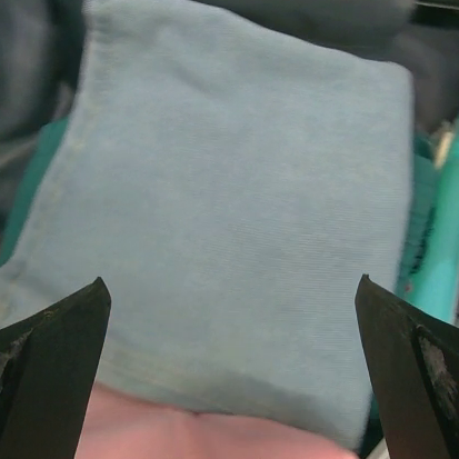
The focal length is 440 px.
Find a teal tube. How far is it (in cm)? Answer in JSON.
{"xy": [431, 289], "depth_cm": 25.5}
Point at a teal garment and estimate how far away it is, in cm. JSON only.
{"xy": [51, 133], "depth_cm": 30.5}
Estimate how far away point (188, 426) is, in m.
0.206
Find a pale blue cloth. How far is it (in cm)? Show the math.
Position in the image: (227, 179)
Edges: (159, 402), (276, 33)
Size in pixels = sqrt((276 - 159)**2 + (402 - 33)**2) = 387 px
Physical size ~ 23.0 cm
Depth = focal length * physical size / size in pixels = 440 * 23.0 / 387 = 26.1 cm
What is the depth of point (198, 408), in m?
0.254
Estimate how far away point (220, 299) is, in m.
0.265
